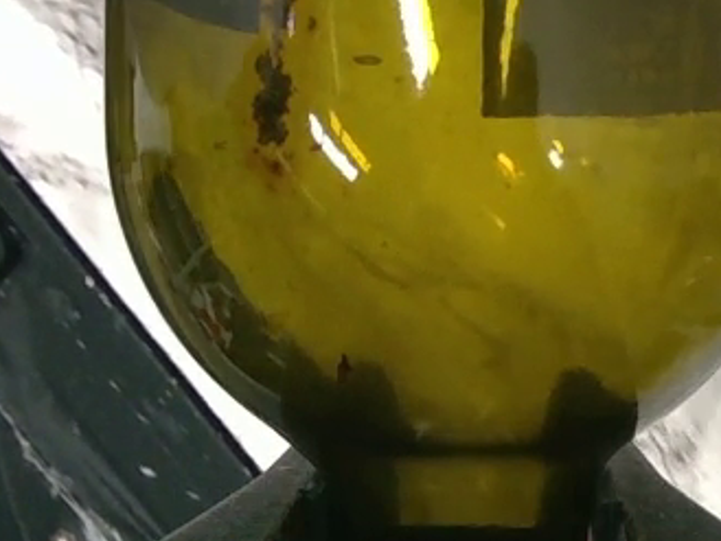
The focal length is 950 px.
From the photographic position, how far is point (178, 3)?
9.8 centimetres

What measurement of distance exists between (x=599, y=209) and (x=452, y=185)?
14 mm

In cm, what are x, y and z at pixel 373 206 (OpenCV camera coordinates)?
(0.2, -0.6, 9.1)

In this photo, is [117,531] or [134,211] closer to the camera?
[134,211]

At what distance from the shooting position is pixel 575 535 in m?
0.107

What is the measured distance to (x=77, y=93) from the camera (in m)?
0.335

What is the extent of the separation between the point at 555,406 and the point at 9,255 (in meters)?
0.289

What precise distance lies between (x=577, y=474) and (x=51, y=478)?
0.286m

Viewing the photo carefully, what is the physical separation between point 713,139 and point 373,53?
34mm

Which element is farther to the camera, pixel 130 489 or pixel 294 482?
pixel 130 489

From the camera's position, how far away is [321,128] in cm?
9.2

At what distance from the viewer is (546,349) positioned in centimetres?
9.3

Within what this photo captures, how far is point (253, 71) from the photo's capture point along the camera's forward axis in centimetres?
9.4

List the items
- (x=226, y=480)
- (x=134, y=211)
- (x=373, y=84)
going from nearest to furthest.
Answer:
(x=373, y=84) < (x=134, y=211) < (x=226, y=480)

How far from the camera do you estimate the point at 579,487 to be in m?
0.105

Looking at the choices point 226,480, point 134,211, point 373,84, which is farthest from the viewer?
point 226,480

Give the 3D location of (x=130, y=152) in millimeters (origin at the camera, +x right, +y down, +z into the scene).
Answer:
(-24, -13, 108)

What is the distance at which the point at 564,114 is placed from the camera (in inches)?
3.45

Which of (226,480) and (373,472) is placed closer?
(373,472)

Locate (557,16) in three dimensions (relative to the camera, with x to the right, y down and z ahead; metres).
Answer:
(0.018, -0.023, 0.086)

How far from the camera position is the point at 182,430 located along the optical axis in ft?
1.091
